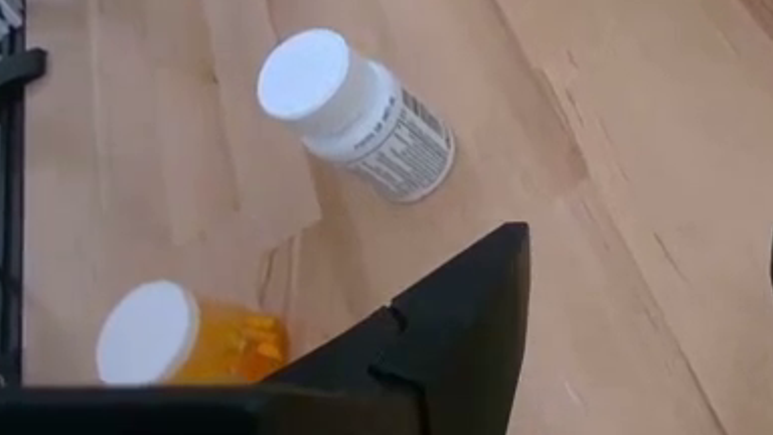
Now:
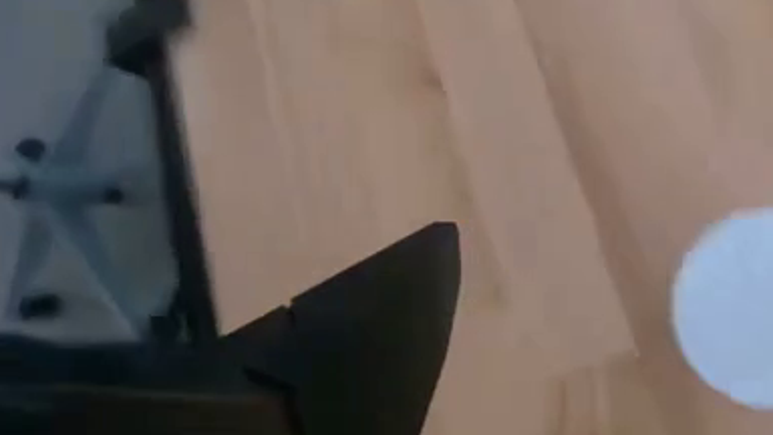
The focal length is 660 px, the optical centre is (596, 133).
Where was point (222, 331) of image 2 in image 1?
[26, 280]
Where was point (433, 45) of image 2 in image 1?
[215, 57]
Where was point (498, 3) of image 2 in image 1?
[260, 26]
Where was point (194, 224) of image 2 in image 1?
[19, 208]
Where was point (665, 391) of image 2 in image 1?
[337, 241]
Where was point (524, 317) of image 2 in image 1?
[251, 215]
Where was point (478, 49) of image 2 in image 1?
[244, 55]
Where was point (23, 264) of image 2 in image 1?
out of view
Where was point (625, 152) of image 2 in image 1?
hidden
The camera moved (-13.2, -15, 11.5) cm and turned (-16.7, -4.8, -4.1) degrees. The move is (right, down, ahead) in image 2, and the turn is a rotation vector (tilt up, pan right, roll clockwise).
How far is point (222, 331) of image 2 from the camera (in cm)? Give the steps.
In image 1: (26, 280)
Lens distortion: small
Without the rotation = (26, 280) rotated by (16.7, 4.8, 4.1) degrees = (121, 46)
Parallax in y = 46 - 331 = -285 px
Pixels from centre = 46 - 133 = -87 px
Depth = (focal length * move down - pixels from centre * move ahead) / parallax = (660 * (-15) - (-87) * 11.5) / (-285) = (-9900 - (-1000.5)) / (-285) = -8899.5 / (-285) = 31.2 cm
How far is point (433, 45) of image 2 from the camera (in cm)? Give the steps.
In image 1: (215, 57)
Lens distortion: small
Without the rotation = (215, 57) rotated by (16.7, 4.8, 4.1) degrees = (271, -170)
Parallax in y = -170 - 45 = -215 px
Pixels from centre = -170 - 133 = -303 px
Depth = (focal length * move down - pixels from centre * move ahead) / parallax = (660 * (-15) - (-303) * 11.5) / (-215) = (-9900 - (-3484.5)) / (-215) = -6415.5 / (-215) = 29.8 cm
